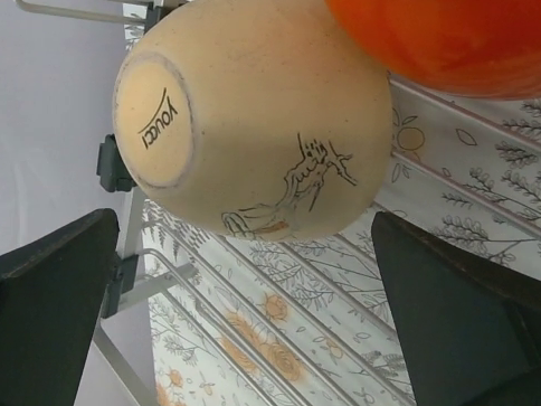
### How far would my fingertips travel in a straight line to get to the dish rack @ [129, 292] in mm? Just the number.
177

